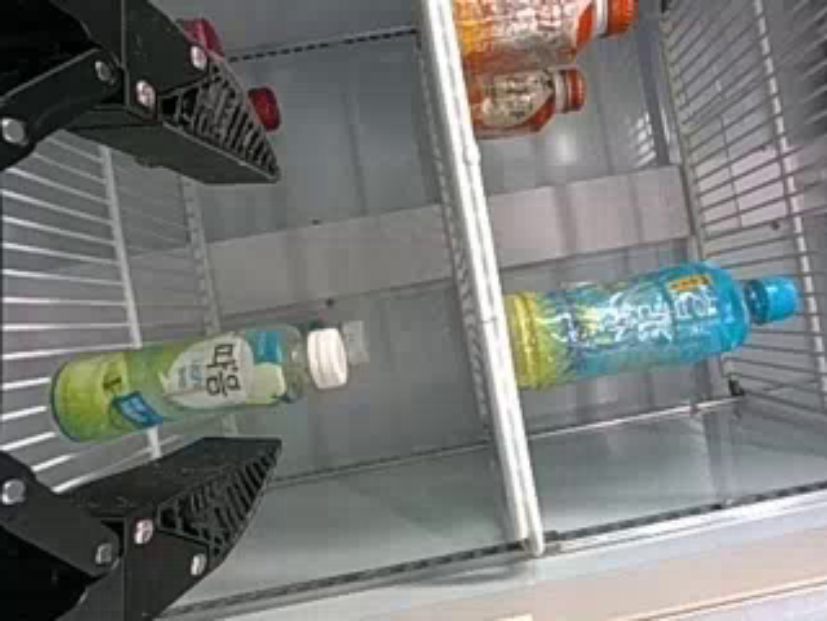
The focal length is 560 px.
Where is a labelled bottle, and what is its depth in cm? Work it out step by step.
Position in the image: (670, 316)
Edge pixels: (646, 274), (661, 363)
Apparent size = √((661 − 646)² + (363 − 274)²) = 90 px
Actual size ≈ 5.9 cm
Depth = focal length × actual size ÷ apparent size = 560 × 5.9 ÷ 90 = 36.7 cm
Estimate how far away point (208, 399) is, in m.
0.355
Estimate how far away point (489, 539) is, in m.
0.364
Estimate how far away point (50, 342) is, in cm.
53.3
